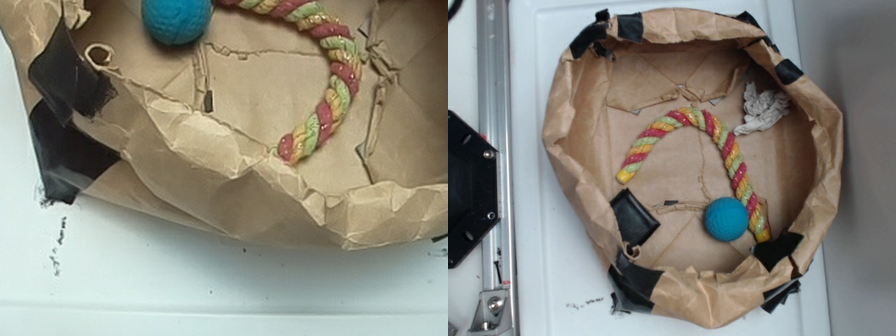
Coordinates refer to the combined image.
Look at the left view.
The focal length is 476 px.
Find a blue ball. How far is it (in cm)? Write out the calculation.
Location: (177, 9)
Edge pixels: (141, 9), (211, 9)
Size in the image = 211 - 141 = 70 px
Real size ≈ 4.2 cm
Depth = focal length * real size / size in the image = 476 * 4.2 / 70 = 28.6 cm
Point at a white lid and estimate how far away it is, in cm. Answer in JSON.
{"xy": [238, 292], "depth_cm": 28.6}
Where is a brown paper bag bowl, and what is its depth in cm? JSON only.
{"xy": [183, 183], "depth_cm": 20.1}
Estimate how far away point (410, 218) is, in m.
0.19
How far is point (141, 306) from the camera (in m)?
0.29
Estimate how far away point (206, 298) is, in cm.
28.6
